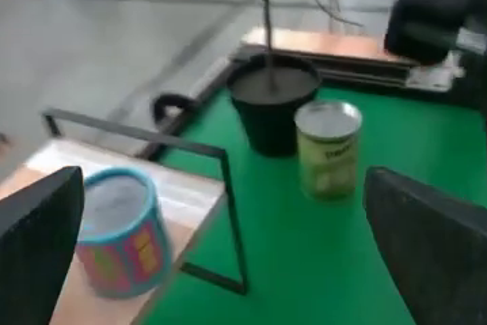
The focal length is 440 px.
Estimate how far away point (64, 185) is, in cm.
9.3
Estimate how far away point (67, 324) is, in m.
0.28
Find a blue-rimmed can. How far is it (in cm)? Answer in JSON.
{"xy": [122, 246], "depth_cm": 26.0}
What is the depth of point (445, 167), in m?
0.53
